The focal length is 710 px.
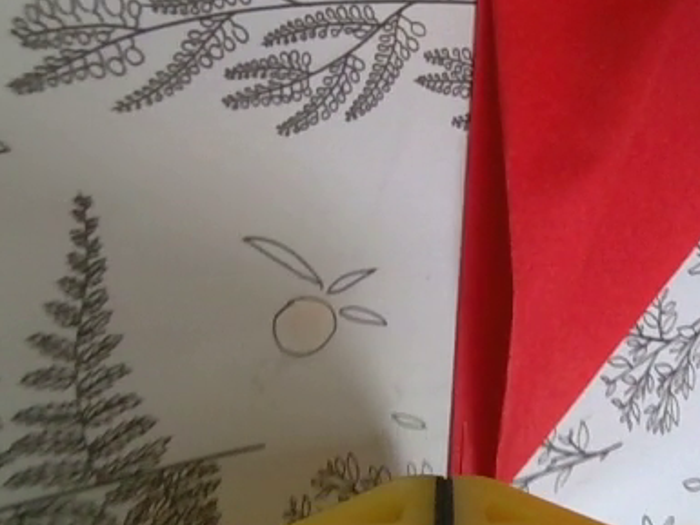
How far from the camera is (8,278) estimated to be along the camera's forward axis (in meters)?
0.08

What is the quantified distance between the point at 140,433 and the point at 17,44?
0.149ft

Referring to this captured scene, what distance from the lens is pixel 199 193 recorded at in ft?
0.29

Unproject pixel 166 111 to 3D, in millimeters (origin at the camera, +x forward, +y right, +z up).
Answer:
(85, -21, 18)

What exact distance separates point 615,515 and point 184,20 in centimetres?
10.3

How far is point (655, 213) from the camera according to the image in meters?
0.12

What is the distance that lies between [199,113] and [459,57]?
38 millimetres

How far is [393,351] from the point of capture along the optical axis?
100mm

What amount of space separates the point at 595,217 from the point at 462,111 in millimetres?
28

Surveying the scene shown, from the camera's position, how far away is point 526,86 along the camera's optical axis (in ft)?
0.34

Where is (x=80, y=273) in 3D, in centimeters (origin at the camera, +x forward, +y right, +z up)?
(8.3, -3.0, -0.1)

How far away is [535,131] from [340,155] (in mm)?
31

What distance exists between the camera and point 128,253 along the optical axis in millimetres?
85

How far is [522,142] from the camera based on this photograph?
4.07 inches

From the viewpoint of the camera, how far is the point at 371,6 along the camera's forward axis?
0.09 metres

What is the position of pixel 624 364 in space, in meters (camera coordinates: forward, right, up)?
(0.117, 0.047, -0.017)

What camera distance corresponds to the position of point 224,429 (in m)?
0.09

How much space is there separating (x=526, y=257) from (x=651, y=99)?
36mm

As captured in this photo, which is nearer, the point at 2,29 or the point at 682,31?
the point at 2,29
